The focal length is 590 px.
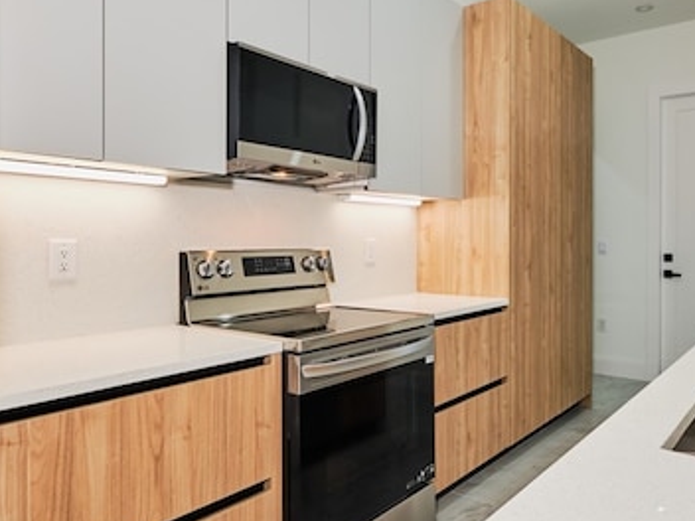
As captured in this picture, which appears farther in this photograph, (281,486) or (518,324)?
(518,324)

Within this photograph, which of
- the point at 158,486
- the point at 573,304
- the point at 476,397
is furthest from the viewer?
the point at 573,304

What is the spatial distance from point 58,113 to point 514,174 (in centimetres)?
216

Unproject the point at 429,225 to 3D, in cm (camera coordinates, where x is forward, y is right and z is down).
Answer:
(325, 47, -20)

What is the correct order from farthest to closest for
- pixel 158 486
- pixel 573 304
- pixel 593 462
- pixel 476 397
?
pixel 573 304 > pixel 476 397 > pixel 158 486 > pixel 593 462

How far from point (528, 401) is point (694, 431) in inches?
87.9

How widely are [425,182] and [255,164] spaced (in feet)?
3.50

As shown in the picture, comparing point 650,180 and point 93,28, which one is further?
point 650,180

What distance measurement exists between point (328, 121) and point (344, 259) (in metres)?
0.78

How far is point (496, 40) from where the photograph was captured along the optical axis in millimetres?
2952

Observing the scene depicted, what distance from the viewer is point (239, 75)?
193cm

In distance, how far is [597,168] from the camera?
14.9 ft

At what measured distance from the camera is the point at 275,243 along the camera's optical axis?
97.1 inches

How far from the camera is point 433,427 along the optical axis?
242 centimetres

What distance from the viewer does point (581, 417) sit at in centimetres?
376

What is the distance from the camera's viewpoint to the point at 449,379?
256 cm

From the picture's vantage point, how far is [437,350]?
249 cm

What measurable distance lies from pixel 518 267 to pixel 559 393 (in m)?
0.99

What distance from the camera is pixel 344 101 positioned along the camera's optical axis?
2291mm

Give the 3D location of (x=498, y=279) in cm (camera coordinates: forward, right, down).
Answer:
(298, 78, 9)

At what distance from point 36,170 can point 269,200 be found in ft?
2.88

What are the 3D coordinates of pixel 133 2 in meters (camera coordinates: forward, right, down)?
(1.69, -0.61, -0.74)

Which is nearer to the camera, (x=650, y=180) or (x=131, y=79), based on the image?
(x=131, y=79)
